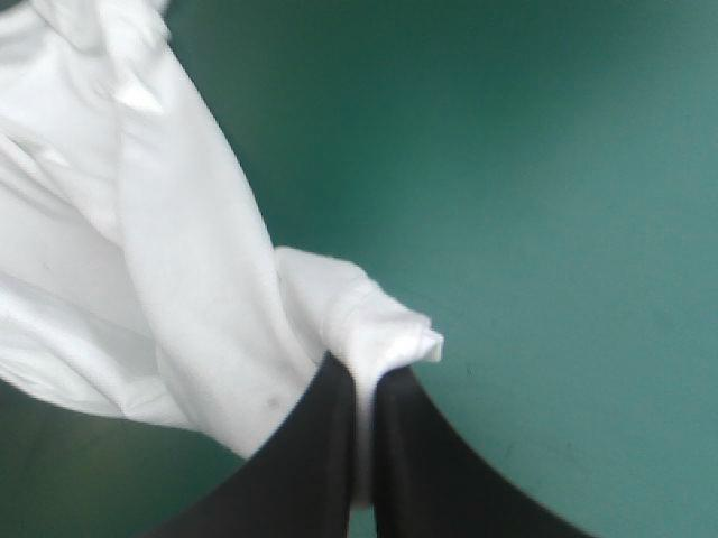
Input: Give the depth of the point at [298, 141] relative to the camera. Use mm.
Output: The point at [298, 141] sits about 432 mm away.
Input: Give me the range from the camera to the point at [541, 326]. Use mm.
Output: It's roughly 373 mm from the lens.
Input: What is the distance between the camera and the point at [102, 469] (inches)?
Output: The camera is 14.9 in from the point at [102, 469].
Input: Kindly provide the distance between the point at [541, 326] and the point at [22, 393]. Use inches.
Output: Best guess: 14.3 in.
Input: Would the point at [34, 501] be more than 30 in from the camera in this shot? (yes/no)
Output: no
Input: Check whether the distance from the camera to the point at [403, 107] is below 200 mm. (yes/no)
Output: no
